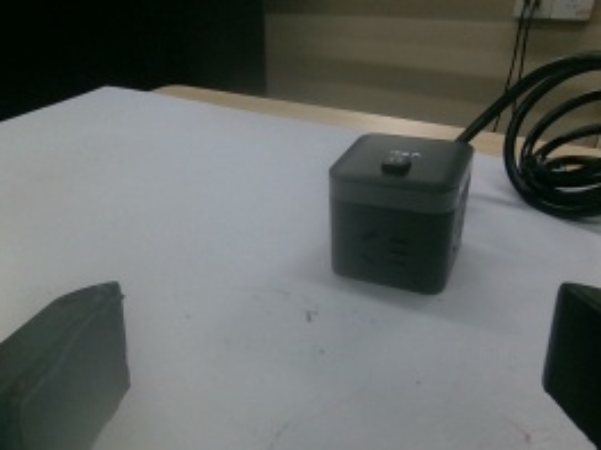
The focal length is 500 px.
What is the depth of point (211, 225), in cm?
31.2
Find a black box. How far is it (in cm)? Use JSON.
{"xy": [398, 177], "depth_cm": 22.0}
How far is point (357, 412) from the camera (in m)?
0.187
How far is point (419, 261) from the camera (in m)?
0.232
